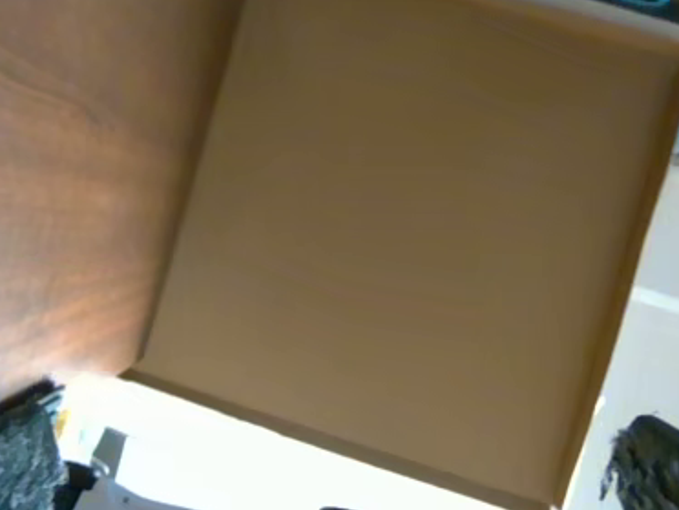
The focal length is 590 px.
Distance of the surface at x=442, y=220 from the lens?
1005mm
How far back from the surface at x=92, y=0 is the surface at x=198, y=225 along the optical axis?
469mm
Please tell me the depth of the surface at x=636, y=99 as seen from the camera.
982mm
distance camera the surface at x=371, y=70
1009mm
Say whether the surface at x=199, y=178 is located less than 2000mm from the camera that shot this. (Y/N)
Y
How distant is the surface at x=429, y=350 from the surface at x=636, y=99?
550mm
does the camera sit more than 400mm from the surface at x=429, y=350
(Y/N)
Y
Judging from the image, how far is the surface at x=198, y=225 from the surface at x=199, y=178?
83mm
